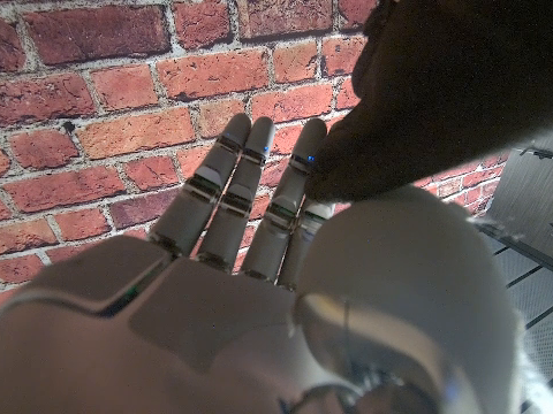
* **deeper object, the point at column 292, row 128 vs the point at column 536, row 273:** point at column 536, row 273
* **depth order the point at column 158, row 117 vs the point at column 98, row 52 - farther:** point at column 158, row 117
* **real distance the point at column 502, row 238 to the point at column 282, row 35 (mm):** 2288
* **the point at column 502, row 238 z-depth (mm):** 1926
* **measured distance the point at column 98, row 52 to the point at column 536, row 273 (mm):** 2430
